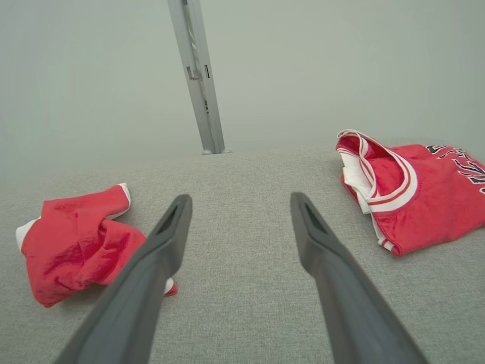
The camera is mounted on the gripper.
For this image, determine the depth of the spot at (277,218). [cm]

The depth is 32.2 cm.

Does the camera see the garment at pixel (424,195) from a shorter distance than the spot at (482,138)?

Yep

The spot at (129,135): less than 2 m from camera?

Yep

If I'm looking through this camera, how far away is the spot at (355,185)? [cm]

About 32.8 cm from the camera.

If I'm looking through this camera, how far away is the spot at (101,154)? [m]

Depth: 0.872 m.

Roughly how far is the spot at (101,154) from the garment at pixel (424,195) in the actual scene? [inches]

They're about 36.7 in apart.

